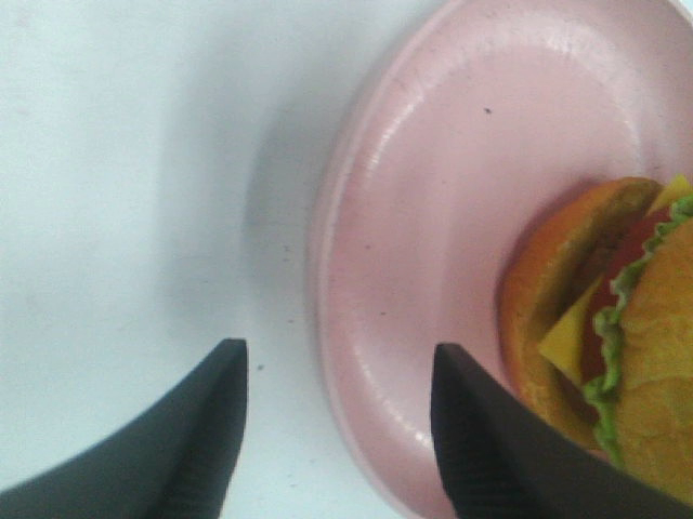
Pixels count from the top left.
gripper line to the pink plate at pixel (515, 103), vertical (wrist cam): 4.7 centimetres up
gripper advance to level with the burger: 6.0 centimetres
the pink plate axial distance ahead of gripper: 11.1 centimetres
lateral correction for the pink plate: right
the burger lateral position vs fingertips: 8.5 centimetres right
